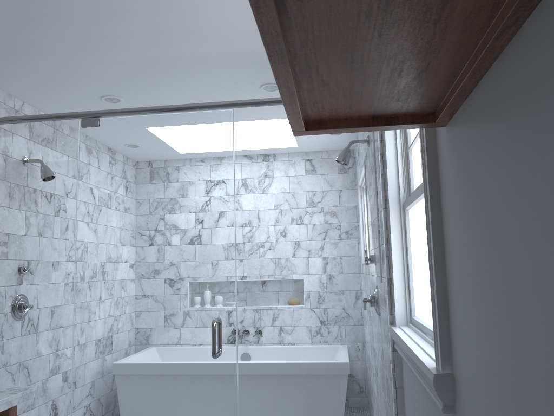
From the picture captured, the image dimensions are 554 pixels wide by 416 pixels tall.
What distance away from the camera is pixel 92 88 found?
9.85ft

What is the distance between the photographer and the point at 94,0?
2047 millimetres

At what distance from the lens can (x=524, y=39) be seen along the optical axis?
2.14ft

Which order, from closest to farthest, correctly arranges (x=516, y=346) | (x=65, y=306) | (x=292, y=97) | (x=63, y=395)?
1. (x=516, y=346)
2. (x=292, y=97)
3. (x=63, y=395)
4. (x=65, y=306)

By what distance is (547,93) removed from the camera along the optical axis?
59 centimetres

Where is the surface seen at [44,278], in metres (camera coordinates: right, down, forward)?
(-2.61, 0.79, 5.40)

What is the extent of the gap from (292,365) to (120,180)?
3.75 meters

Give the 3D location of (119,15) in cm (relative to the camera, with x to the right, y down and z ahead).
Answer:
(-71, -87, 217)

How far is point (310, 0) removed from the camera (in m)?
0.61

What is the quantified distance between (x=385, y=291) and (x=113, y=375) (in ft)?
10.8

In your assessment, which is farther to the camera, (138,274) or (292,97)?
(138,274)

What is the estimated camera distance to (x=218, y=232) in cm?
681

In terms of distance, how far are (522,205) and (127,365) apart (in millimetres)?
5249

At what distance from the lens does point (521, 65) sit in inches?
26.2

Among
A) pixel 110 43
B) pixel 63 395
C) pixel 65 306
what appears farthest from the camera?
pixel 65 306

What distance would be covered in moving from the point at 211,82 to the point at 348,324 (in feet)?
14.1

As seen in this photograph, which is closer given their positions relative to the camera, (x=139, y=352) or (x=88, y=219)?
(x=139, y=352)

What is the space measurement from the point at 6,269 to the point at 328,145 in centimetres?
472

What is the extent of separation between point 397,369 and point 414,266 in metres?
1.31

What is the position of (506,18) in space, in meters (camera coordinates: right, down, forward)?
(0.30, -0.25, 0.63)

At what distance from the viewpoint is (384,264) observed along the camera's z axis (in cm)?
501

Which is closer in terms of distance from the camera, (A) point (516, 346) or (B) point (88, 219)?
(A) point (516, 346)

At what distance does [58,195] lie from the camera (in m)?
6.13
